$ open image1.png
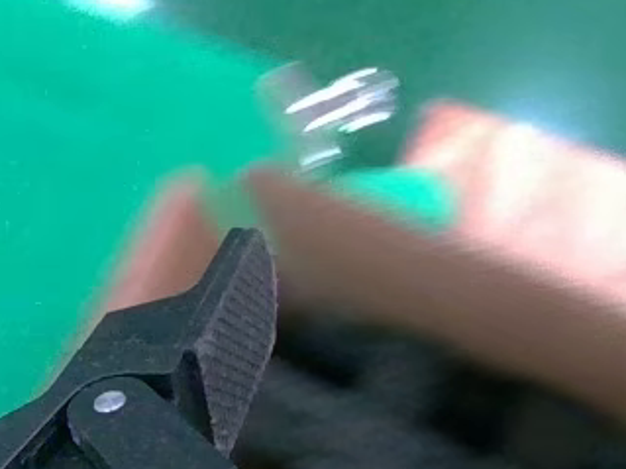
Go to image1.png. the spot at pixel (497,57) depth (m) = 0.514
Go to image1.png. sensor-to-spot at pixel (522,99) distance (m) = 0.506
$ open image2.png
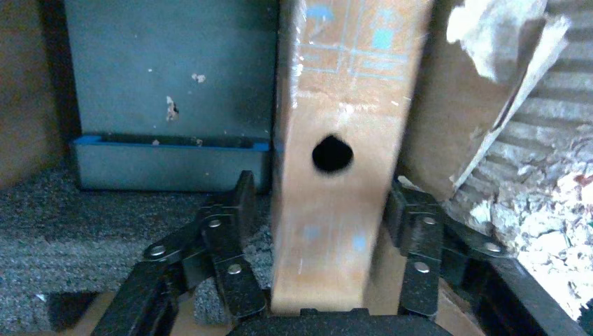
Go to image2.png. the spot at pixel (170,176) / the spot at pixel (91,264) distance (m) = 0.086
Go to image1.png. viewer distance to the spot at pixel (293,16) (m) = 0.545
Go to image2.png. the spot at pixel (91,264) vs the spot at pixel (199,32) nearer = spot at pixel (91,264)
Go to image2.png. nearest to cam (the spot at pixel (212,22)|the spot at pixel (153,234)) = spot at pixel (153,234)
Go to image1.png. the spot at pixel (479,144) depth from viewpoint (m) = 0.493
